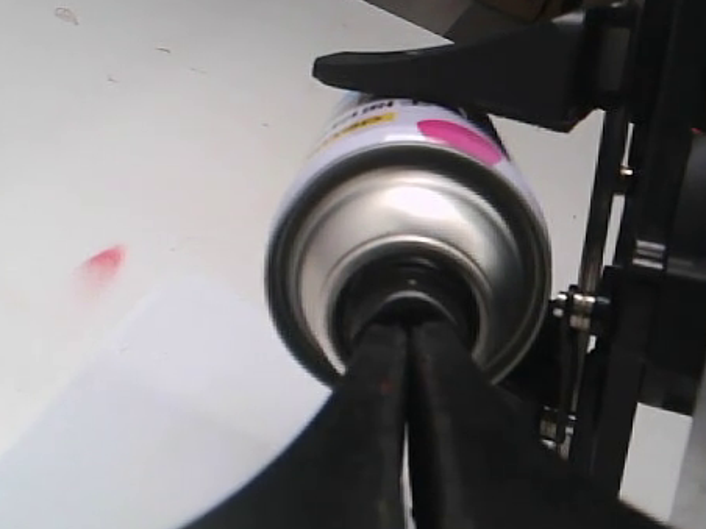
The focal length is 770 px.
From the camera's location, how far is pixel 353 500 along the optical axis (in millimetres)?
70

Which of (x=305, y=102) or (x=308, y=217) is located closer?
(x=308, y=217)

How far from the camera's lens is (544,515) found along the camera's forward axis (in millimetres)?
67

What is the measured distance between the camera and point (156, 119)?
48.8cm

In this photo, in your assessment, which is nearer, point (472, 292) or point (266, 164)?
point (472, 292)

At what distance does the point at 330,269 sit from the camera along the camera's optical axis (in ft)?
0.48

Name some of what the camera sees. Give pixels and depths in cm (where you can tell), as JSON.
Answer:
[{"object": "black nozzle", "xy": [408, 298]}, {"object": "paper", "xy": [110, 445], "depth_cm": 31.1}, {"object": "spray can", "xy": [413, 233], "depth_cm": 14.1}]

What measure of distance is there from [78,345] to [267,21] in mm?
394

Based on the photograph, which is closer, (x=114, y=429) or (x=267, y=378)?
(x=114, y=429)

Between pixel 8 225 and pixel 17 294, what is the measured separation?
4.6cm

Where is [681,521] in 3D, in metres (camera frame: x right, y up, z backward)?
(0.053, -0.042, -0.126)

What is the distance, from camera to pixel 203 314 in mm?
376

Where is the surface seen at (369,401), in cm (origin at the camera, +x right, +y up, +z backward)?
(0.2, -1.6, -9.2)

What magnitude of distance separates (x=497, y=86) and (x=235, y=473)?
8.07 inches

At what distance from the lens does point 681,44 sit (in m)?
0.16

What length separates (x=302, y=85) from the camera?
1.913 ft

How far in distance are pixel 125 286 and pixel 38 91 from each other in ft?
0.56

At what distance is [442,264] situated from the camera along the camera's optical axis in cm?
14.0
